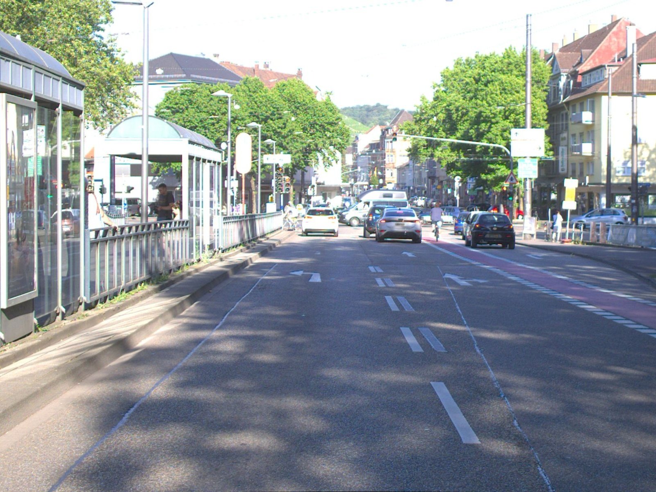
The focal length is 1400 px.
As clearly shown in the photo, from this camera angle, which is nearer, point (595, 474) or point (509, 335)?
point (595, 474)

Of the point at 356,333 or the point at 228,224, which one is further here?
the point at 228,224

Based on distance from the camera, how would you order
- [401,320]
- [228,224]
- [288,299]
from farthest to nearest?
[228,224], [288,299], [401,320]

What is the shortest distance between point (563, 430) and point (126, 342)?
5681 mm

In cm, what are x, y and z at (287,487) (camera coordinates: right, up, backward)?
(-22, -131, -769)

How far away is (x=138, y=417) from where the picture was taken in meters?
10.1

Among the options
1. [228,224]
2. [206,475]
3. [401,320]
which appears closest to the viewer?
[206,475]

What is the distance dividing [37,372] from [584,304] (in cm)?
1252

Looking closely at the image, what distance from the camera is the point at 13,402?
9.87 m

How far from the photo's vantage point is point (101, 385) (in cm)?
1194

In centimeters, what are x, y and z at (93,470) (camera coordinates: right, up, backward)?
(-137, -130, -821)

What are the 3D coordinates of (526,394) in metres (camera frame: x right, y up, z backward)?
(1.64, -1.22, -11.59)

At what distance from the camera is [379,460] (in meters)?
8.61

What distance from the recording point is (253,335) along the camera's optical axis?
16281 millimetres

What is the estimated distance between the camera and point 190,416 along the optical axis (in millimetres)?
10240

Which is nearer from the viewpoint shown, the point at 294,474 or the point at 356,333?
the point at 294,474

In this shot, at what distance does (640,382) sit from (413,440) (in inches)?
156

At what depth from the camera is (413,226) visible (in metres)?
59.5

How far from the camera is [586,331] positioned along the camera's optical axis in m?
17.4

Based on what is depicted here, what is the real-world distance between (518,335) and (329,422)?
7.08 meters

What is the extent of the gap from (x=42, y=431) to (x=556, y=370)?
224 inches

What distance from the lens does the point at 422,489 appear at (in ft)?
25.3

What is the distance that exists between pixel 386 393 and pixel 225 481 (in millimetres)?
3889
